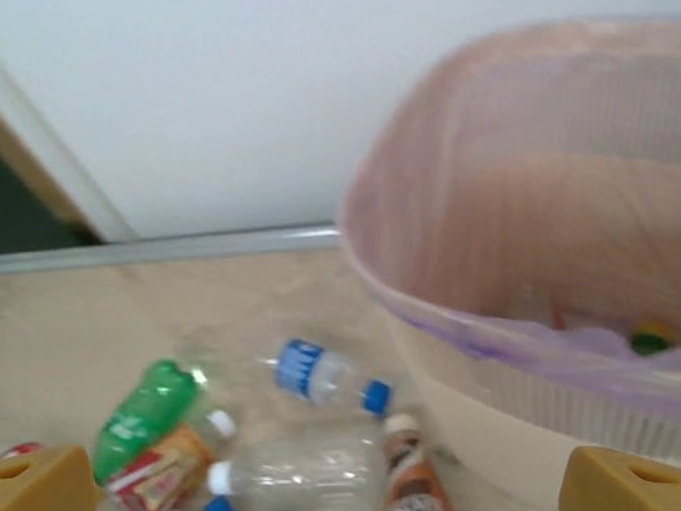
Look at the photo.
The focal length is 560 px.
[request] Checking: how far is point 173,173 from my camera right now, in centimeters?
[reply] 81.3 cm.
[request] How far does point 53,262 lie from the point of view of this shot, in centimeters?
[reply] 87.0 cm.
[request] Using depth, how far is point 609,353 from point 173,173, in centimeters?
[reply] 70.7 cm.
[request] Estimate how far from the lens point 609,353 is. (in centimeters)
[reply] 22.1 cm.
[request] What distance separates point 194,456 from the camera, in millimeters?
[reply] 531 mm.
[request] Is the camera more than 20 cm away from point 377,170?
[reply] Yes.
